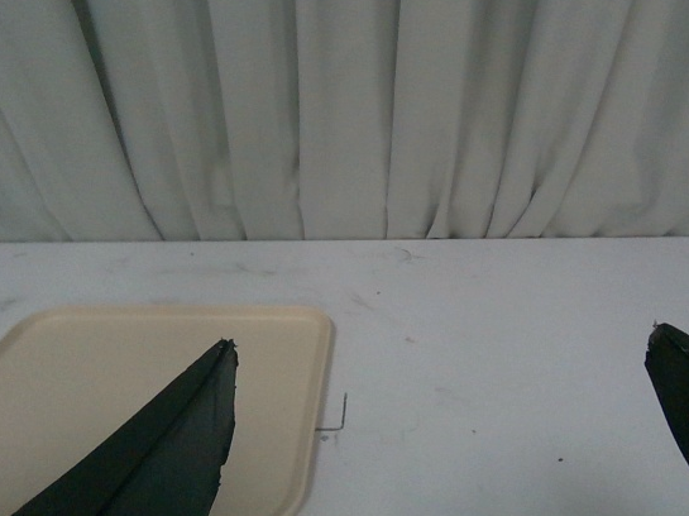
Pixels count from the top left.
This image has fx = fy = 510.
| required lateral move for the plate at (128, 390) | left |
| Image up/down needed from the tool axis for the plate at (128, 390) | down |
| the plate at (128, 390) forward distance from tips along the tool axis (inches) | 8.9 |
